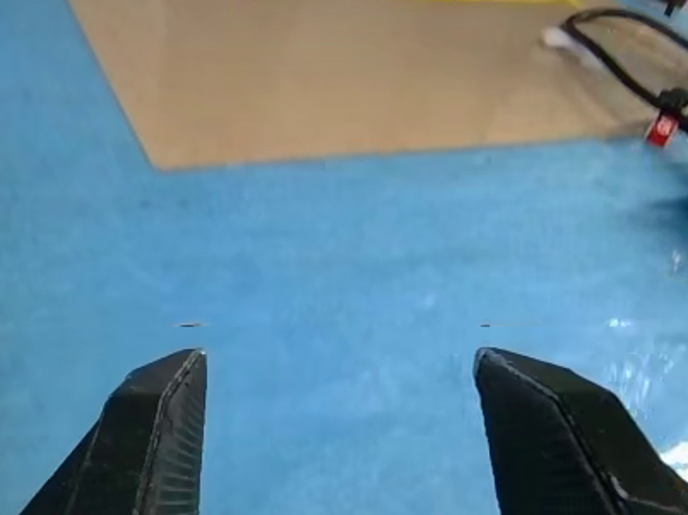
point (598, 213) compared to the blue worktop near (288, 233), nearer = blue worktop near (288, 233)
depth difference (point (346, 165) farther than point (141, 474)) (inches) = 9.0
farther from lens, point (182, 288) or point (219, 112) = point (219, 112)
nearest to cam (point (486, 182)|point (302, 404)) = point (302, 404)
distance point (598, 213) to the blue worktop near (288, 233) (inches) = 6.6
point (346, 165) distance from point (182, 288) (inches) = 4.4
point (486, 182)–point (141, 474) distance (inches) = 11.0
